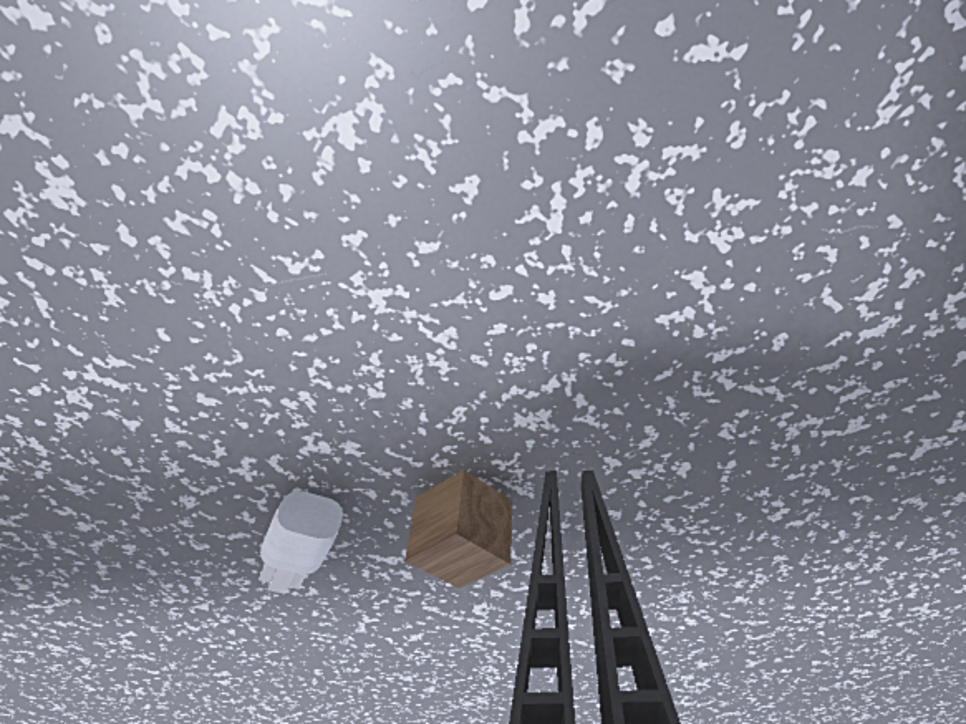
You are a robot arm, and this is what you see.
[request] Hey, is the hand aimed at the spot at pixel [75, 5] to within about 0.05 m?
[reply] No
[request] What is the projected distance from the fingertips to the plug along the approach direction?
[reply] ~0.005 m
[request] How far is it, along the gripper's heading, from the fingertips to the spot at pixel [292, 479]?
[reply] ~0.018 m
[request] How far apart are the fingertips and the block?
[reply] ~0.031 m
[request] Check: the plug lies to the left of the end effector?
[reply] Yes
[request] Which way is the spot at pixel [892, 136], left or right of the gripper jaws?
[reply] Right
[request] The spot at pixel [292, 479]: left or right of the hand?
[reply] Left
